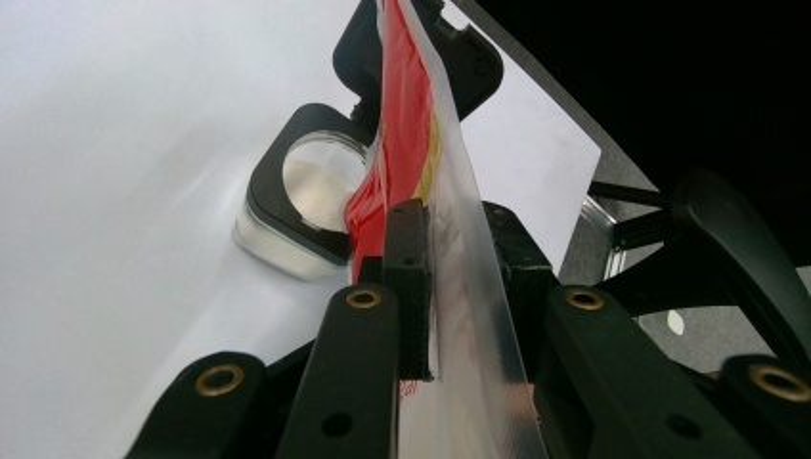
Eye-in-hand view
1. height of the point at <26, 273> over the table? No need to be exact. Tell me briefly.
Its height is 0.00 m.
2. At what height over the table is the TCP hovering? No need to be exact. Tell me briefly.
The drop is 0.19 m.
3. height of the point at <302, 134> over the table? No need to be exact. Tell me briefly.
It's 0.08 m up.
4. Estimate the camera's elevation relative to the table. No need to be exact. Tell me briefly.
It's 0.28 m up.
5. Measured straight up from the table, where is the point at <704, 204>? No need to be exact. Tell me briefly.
It's 0.08 m up.
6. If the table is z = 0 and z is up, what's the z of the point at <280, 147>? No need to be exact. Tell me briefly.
It's 0.08 m up.
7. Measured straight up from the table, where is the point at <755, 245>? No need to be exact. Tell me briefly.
Its height is 0.09 m.
